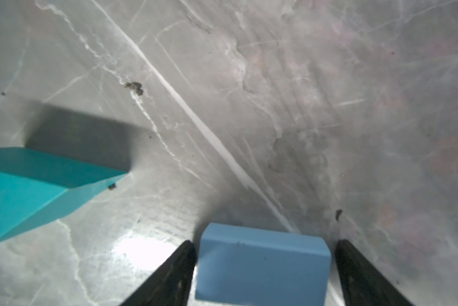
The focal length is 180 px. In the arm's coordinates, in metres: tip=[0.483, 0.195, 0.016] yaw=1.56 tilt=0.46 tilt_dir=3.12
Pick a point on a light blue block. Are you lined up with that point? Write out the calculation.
Light blue block: pixel (262, 267)
Spot straight below the gripper: (265, 254)
Error right in the picture ≈ -0.002 m
Error up in the picture ≈ 0.004 m
Picture right, in the arm's axes = (cos(yaw), sin(yaw)) = (cos(1.56), sin(1.56)) = (0.011, 1.000)
Picture up, in the arm's axes = (-sin(yaw), cos(yaw)) = (-1.000, 0.011)
Move = error right × picture right + error up × picture up = -0.002 × (0.011, 1.000) + 0.004 × (-1.000, 0.011) = (-0.004, -0.002) m
Goal = tip + move = (0.483, 0.195) + (-0.004, -0.002) = (0.479, 0.193) m
Length of the move = √((-0.004)² + (-0.002)²) = 0.004 m
Lined up (within 0.02 m)? 0.004 < 0.02, so yes
